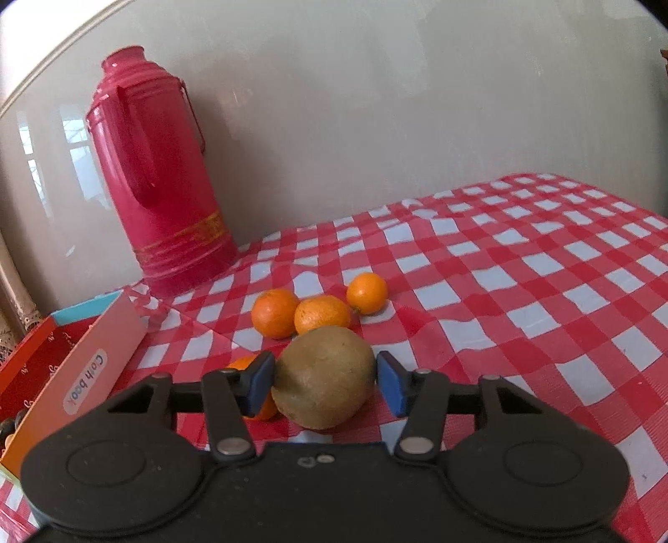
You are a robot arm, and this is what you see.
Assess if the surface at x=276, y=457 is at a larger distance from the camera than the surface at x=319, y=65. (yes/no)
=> no
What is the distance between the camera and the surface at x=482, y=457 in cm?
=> 4.9 cm
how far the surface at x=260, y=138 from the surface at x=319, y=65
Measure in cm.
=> 14.9 cm
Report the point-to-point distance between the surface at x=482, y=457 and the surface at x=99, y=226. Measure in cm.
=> 66.1 cm
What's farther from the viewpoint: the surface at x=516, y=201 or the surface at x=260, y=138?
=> the surface at x=260, y=138
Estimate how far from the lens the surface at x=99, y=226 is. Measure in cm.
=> 48.4 cm
